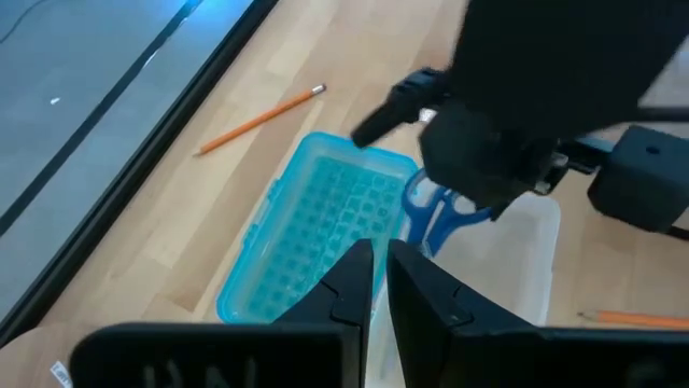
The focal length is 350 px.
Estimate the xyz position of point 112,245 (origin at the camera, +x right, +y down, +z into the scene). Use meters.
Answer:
(-0.266, 0.053, 0.392)

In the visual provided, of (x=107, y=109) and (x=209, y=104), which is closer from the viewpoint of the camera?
(x=209, y=104)

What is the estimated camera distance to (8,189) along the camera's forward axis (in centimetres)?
152.8

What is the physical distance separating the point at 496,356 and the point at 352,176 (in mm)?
354

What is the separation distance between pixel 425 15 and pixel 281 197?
34.5cm

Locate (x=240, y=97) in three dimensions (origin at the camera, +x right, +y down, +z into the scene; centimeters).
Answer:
(-14.3, -13.5, 46.7)

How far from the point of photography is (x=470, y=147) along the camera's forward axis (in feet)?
0.567

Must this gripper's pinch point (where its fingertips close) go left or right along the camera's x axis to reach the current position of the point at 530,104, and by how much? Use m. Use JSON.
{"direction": "right", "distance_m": 0.052}

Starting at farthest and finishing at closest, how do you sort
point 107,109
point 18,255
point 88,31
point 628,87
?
point 88,31, point 107,109, point 18,255, point 628,87

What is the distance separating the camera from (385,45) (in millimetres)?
483

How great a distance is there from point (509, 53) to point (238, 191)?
348mm

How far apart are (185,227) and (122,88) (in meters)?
1.740

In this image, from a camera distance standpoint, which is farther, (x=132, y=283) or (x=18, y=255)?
(x=18, y=255)

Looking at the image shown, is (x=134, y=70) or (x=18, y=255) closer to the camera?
(x=18, y=255)

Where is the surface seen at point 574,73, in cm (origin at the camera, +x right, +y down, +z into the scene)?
(7.0, -3.8, 10.7)

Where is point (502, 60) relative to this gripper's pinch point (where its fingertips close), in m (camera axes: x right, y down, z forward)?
(0.040, -0.064, 0.003)

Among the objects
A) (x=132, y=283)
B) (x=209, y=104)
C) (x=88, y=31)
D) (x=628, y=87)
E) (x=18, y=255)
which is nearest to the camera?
(x=628, y=87)

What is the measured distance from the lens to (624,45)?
0.098 metres

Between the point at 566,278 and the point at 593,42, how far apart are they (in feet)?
0.973

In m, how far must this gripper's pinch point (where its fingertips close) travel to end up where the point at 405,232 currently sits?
0.249

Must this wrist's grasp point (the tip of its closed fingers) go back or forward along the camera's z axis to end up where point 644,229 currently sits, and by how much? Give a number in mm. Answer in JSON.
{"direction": "forward", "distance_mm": 71}

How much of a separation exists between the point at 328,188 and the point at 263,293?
131 mm

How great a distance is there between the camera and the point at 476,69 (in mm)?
118

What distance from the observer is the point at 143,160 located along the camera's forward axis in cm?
42.0

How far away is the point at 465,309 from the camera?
0.064 m

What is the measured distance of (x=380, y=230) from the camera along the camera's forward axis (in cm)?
36.3

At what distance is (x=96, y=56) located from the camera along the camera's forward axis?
1824mm
